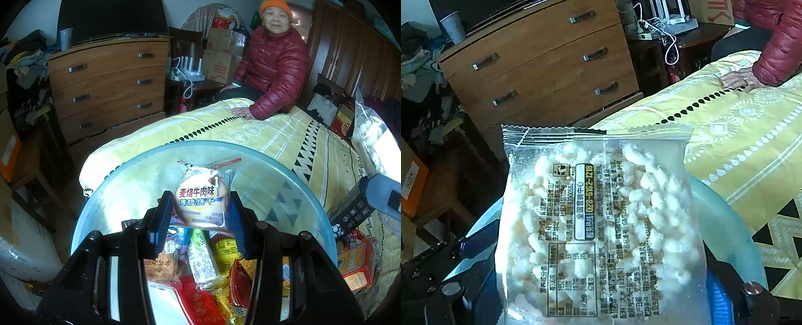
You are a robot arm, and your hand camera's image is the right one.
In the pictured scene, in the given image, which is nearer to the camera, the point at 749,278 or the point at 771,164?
the point at 749,278

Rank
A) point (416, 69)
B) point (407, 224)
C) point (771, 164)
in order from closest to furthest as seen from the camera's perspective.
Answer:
1. point (771, 164)
2. point (407, 224)
3. point (416, 69)

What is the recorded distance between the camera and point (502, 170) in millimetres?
1107

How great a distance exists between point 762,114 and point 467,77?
94.0 centimetres

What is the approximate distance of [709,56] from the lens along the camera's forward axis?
116.4 cm

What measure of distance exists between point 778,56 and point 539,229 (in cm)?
65.7

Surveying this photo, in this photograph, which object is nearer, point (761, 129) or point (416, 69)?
point (761, 129)

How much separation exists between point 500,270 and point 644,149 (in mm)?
83

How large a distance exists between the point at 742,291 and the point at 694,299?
0.02 metres

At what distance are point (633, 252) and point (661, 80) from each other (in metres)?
1.35

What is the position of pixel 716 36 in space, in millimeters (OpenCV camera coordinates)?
(573, -635, 1101)

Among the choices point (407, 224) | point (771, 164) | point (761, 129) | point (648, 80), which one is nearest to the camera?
point (771, 164)

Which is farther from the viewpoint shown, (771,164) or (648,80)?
(648,80)

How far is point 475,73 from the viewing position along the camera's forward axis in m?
0.85

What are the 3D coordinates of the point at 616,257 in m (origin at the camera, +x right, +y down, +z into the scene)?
(0.006, 0.036, 0.094)

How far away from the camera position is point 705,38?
1.10 m

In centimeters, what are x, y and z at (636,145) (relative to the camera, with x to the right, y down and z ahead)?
(1.7, -0.8, 12.3)

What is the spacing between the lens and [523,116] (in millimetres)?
1024

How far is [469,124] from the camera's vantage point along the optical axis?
0.98 metres

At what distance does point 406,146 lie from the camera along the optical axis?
0.74 meters

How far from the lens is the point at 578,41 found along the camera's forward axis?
959 millimetres

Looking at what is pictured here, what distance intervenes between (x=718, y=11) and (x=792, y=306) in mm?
1506

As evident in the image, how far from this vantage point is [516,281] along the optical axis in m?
0.09
